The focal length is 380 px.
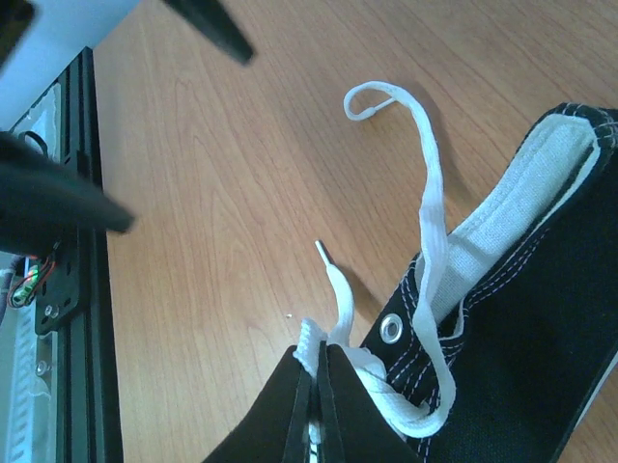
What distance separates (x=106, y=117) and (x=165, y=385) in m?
0.31

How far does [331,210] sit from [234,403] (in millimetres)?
126

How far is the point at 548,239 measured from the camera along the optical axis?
5.05 inches

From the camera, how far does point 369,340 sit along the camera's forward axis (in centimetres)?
13.2

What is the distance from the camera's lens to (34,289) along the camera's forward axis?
1.196ft

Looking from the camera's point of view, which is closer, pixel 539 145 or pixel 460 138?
pixel 539 145

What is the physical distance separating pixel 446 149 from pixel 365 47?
102mm

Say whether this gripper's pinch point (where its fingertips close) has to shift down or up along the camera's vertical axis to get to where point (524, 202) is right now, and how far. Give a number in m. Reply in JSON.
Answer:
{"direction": "up", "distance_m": 0.044}

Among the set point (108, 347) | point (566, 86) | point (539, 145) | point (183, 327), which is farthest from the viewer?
point (108, 347)

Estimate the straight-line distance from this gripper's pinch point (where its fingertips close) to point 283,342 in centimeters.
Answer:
12.4

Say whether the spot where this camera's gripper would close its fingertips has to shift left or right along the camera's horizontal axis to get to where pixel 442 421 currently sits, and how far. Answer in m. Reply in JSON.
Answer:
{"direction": "right", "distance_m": 0.039}

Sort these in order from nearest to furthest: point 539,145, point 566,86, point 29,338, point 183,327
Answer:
point 539,145 < point 566,86 < point 183,327 < point 29,338

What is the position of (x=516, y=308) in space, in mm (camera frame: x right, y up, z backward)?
(73, -27, -133)

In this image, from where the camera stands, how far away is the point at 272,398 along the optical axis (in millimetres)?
62

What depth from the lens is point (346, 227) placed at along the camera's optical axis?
21.7 cm

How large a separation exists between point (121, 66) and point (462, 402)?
0.49m

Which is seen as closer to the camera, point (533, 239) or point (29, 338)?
point (533, 239)

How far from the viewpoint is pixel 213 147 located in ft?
0.99

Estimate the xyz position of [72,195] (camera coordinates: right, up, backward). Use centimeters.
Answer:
(-8.2, 1.2, -12.9)

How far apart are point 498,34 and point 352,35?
0.10 m

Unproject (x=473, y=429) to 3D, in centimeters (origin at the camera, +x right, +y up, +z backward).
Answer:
(5.7, -6.9, -13.0)

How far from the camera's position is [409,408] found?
119 millimetres

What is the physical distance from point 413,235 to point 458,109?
7.4cm

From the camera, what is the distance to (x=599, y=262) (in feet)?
0.40

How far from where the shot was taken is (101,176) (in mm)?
399

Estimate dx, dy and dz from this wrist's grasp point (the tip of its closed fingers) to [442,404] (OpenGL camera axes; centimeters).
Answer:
(3.9, -1.9, -1.8)

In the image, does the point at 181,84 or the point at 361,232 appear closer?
the point at 361,232
